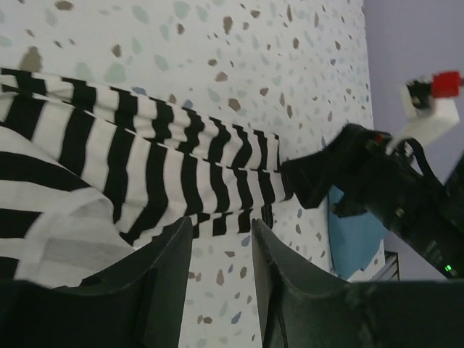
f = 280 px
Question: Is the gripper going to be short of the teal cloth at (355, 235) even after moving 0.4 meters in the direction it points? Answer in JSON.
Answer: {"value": false}

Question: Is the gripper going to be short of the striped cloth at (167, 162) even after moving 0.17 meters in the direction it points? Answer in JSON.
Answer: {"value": false}

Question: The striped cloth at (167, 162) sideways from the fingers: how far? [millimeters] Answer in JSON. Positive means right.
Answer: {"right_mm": -63}

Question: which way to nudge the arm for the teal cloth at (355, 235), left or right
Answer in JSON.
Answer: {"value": "right"}

